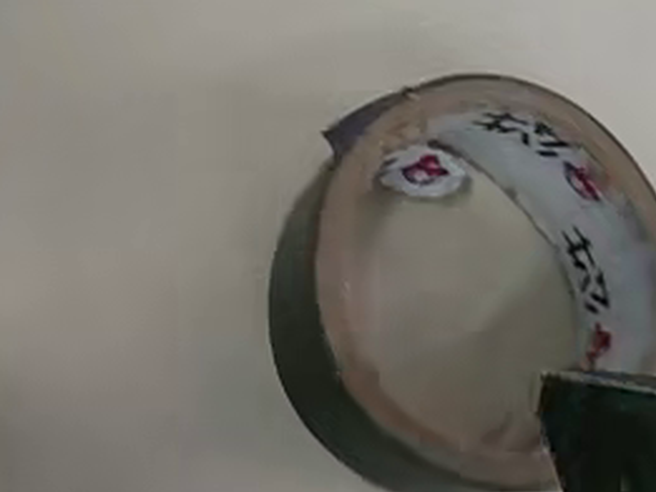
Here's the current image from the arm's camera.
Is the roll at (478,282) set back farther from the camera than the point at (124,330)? Yes.
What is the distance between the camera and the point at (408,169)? About 14.1 centimeters.
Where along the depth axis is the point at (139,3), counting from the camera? About 13.8 centimeters.
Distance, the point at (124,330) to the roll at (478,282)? About 5.1 centimeters.
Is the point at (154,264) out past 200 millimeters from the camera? No.
